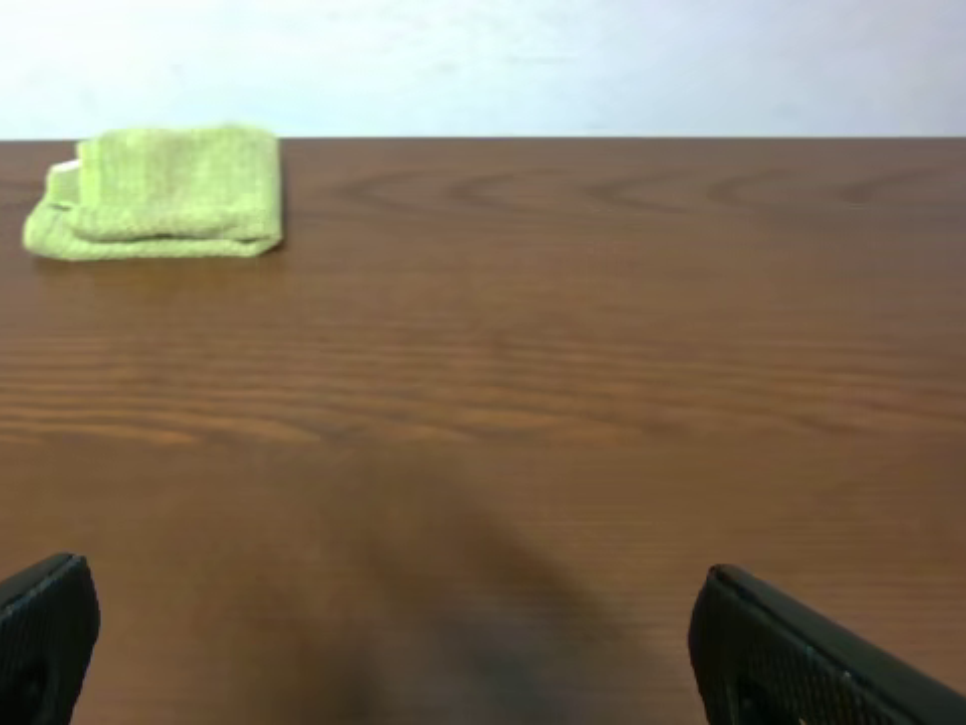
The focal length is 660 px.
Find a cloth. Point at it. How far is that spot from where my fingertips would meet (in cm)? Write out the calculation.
Where the fingertips would meet: pixel (382, 594), depth ≈ 9.5 cm
Cloth: pixel (168, 192), depth ≈ 44.9 cm
Forward = object depth - fingertip depth = 44.9 - 9.5 = 35.4 cm
Right of the fingertips ≈ -15.1 cm
Down from the fingertips ≈ -15.1 cm
Distance = √(forward² + right² + down²) = √(35.4² + (-15.1)² + (-15.1)²) = 41.3 cm
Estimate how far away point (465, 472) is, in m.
0.308
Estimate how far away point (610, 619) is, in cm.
25.5
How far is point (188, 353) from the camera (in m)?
0.372
